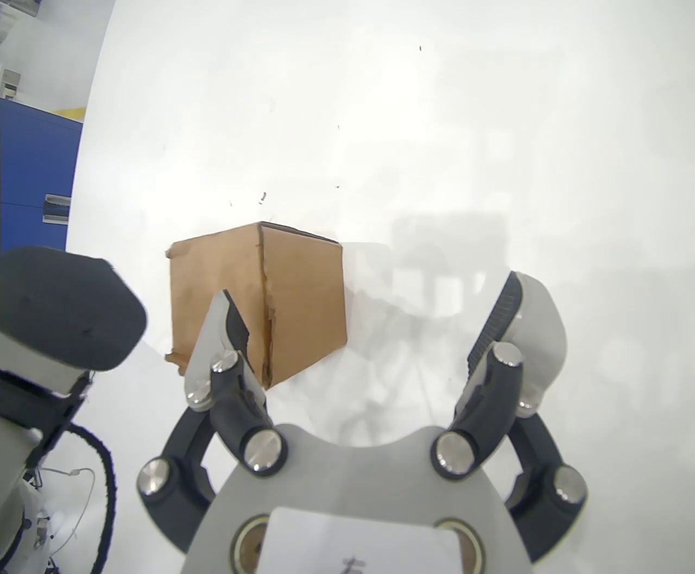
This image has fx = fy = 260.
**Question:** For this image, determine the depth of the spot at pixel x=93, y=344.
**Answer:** approximately 92 millimeters

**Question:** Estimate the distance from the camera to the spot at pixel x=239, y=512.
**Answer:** approximately 48 millimeters

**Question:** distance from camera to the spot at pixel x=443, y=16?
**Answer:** approximately 167 millimeters

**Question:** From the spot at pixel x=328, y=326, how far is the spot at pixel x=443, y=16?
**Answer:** approximately 225 millimeters

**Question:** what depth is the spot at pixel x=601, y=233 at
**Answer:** approximately 136 millimeters

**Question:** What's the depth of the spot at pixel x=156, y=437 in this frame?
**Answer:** approximately 322 millimeters

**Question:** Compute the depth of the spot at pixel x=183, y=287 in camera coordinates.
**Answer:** approximately 151 millimeters

